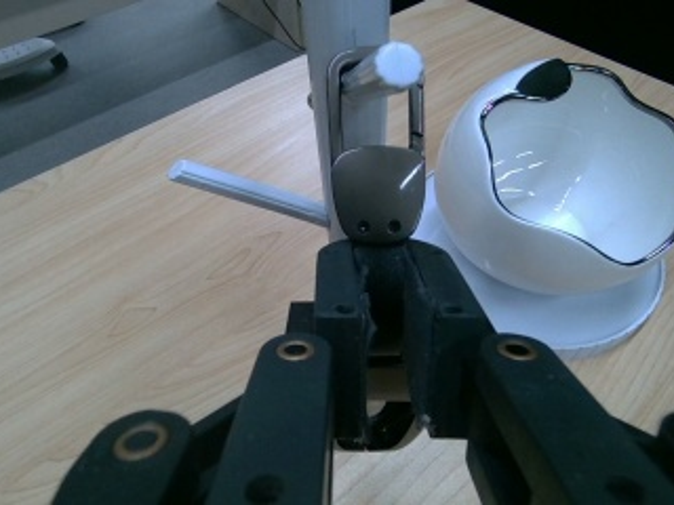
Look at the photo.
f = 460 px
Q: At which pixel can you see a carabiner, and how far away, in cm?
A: [378, 198], 10.0 cm
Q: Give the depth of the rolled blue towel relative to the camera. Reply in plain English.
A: I can't see the rolled blue towel here.
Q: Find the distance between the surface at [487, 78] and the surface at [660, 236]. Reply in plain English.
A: Somewhere around 26.7 cm.
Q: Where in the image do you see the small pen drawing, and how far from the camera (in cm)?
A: I can't spot any small pen drawing.
